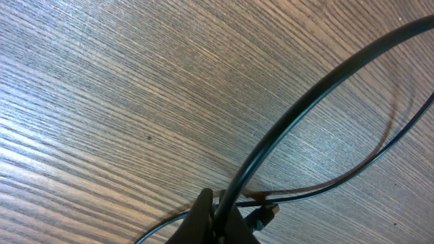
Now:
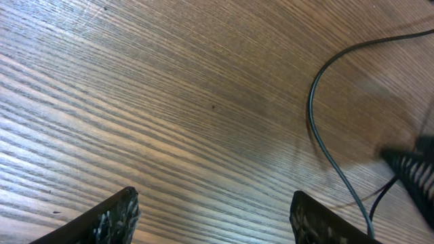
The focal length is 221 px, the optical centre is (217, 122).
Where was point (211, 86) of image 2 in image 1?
[147, 111]
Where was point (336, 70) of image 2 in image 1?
[332, 101]
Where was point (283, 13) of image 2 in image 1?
[259, 17]
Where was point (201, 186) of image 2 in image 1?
[131, 230]
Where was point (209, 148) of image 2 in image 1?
[143, 187]
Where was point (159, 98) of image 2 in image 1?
[70, 122]
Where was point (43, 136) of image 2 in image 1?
out of view
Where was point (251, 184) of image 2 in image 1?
hidden
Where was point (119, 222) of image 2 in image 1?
on the gripper
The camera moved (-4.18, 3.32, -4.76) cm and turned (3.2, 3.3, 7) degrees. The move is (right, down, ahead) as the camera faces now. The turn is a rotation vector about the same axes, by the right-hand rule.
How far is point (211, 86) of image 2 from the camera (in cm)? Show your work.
In image 1: (147, 111)
Lens distortion: small
Without the rotation = (147, 111) rotated by (-3.2, -3.3, -7) degrees = (133, 133)
Shift in x = 133 - 211 = -78 px
Pixels from centre = 133 - 217 = -84 px
Depth = (focal length * move right - pixels from centre * move ahead) / shift = (221 * (-4.18) - (-84) * (-4.76)) / (-78) = (-923.78 - 399.84) / (-78) = -1323.62 / (-78) = 17.0 cm
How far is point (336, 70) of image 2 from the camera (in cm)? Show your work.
In image 1: (332, 101)
Lens distortion: small
Without the rotation = (332, 101) rotated by (-3.2, -3.3, -7) degrees = (313, 101)
Shift in y = 101 - 70 = 31 px
Pixels from centre = 101 - 122 = -21 px
Depth = (focal length * move down - pixels from centre * move ahead) / shift = (221 * 3.32 - (-21) * (-4.76)) / 31 = (733.72 - 99.96) / 31 = 633.76 / 31 = 20.4 cm
